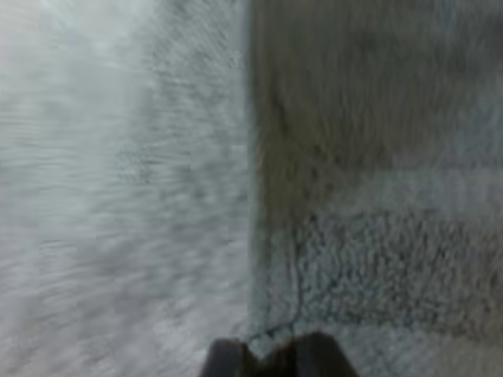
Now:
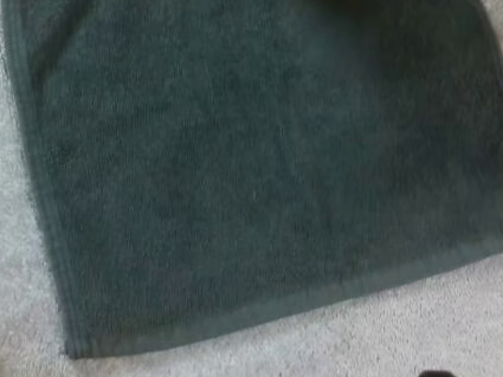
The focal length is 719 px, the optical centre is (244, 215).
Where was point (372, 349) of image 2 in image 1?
out of view
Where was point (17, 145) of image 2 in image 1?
out of view
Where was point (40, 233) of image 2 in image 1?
out of view
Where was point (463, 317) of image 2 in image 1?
out of view
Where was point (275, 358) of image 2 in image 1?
out of view
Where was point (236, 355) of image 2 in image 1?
out of view
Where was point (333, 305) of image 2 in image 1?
out of view
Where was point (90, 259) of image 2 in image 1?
out of view
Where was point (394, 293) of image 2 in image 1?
out of view
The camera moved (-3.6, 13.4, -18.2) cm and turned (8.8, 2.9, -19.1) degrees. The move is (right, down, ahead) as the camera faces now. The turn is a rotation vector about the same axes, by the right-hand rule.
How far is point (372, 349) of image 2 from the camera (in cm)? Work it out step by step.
Same point in image 1: out of view, so can't triangulate
Estimated depth: about 39.5 cm
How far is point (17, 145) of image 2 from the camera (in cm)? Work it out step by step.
Same point in image 1: out of view, so can't triangulate
Estimated depth: about 37.7 cm
